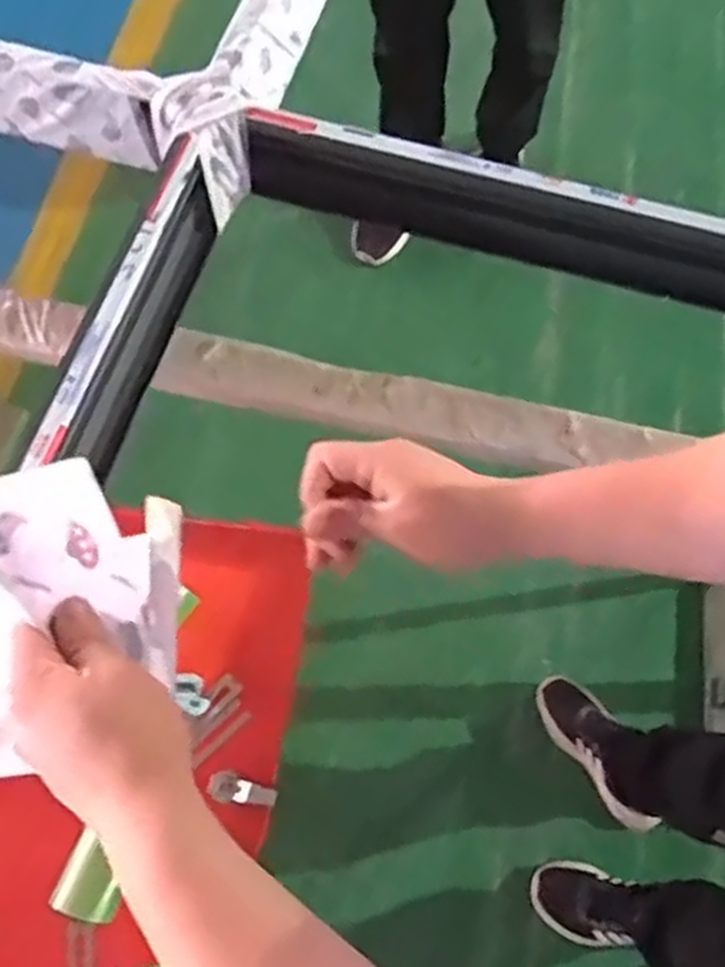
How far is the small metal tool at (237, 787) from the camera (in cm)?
81.8
